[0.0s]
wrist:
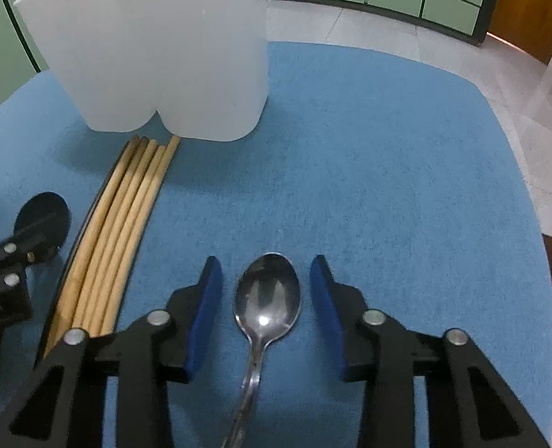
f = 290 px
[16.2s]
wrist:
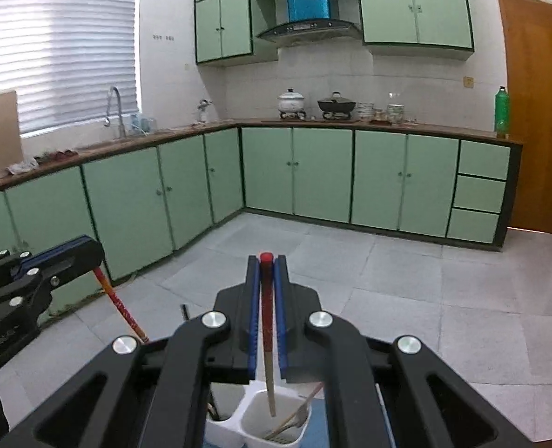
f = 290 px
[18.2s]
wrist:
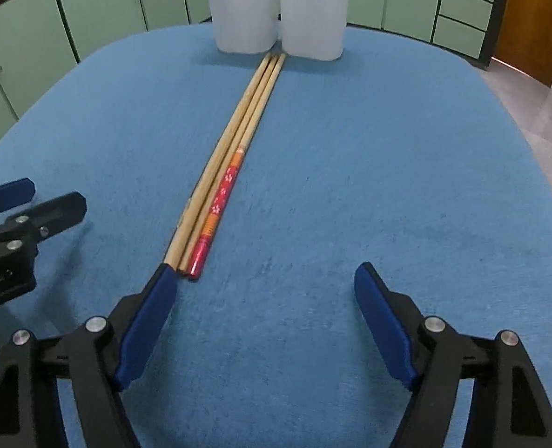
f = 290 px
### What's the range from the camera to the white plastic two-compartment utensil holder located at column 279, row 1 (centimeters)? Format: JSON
{"answer_cm": 21.7}

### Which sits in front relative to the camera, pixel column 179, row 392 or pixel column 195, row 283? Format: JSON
{"answer": "pixel column 179, row 392"}

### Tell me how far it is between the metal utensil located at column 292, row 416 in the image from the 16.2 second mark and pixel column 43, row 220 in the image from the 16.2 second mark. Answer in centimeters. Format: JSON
{"answer_cm": 133.9}

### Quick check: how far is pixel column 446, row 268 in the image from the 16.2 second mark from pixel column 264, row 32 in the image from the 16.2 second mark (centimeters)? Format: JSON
{"answer_cm": 212.6}

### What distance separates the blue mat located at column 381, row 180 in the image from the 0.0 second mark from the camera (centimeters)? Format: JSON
{"answer_cm": 16.4}

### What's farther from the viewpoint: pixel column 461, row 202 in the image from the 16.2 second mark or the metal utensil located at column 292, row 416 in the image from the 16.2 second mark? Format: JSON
{"answer": "pixel column 461, row 202 in the image from the 16.2 second mark"}

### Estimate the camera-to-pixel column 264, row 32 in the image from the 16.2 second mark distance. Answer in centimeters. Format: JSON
{"answer_cm": 184.7}

